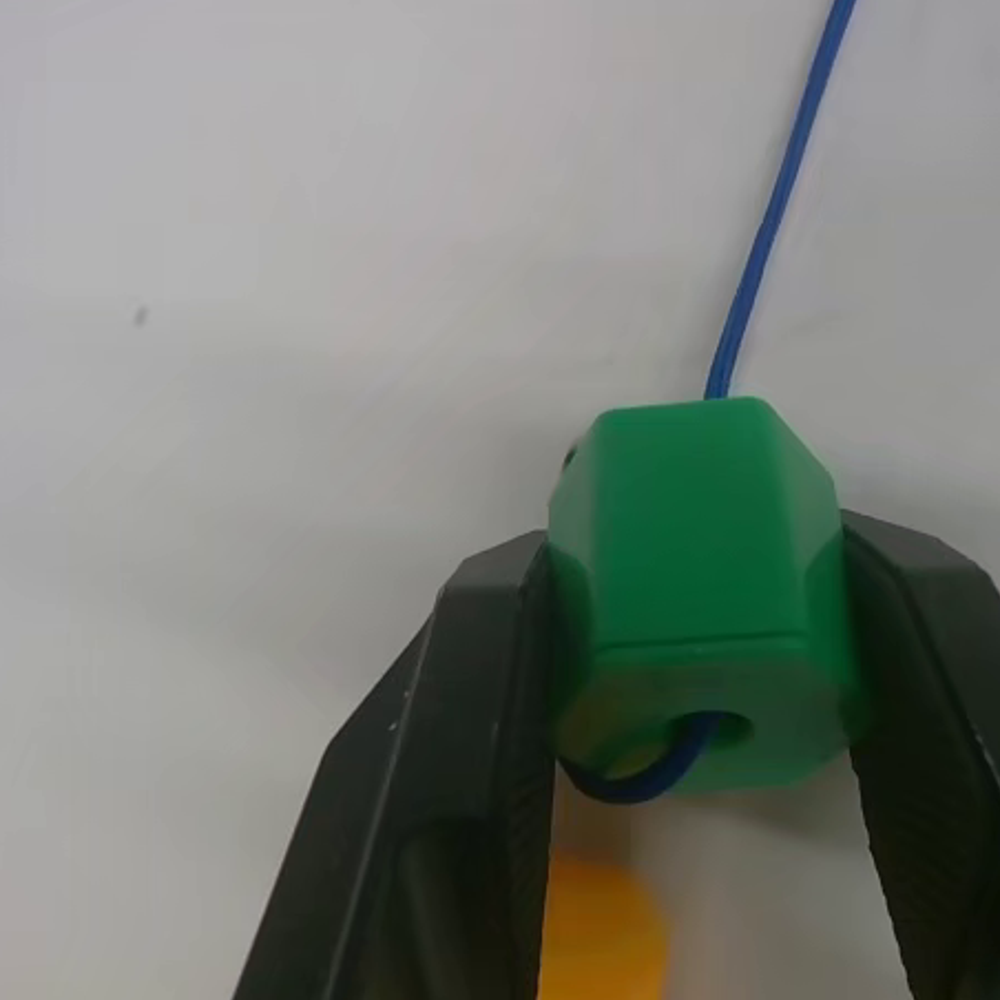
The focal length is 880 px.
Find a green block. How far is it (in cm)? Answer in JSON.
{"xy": [706, 594], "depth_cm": 7.6}
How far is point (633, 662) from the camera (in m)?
0.07
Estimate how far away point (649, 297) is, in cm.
11.5
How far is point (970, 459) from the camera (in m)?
0.10
